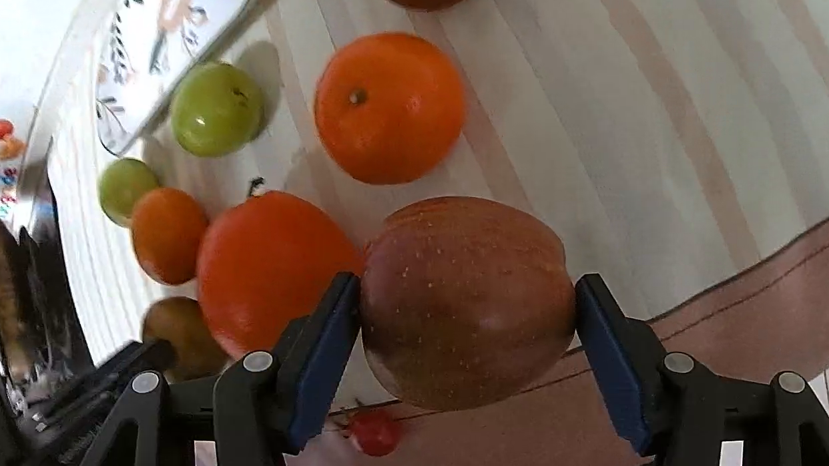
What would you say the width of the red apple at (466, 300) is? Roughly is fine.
about 52 millimetres

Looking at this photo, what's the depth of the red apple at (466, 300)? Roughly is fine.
about 85 millimetres

